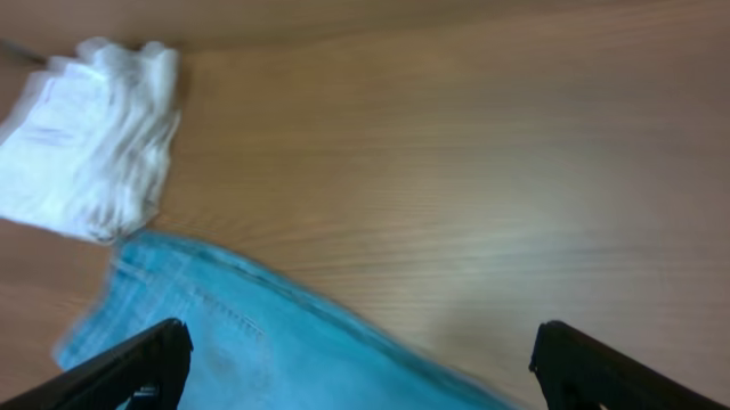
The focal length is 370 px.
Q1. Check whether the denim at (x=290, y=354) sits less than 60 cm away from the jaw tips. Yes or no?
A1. Yes.

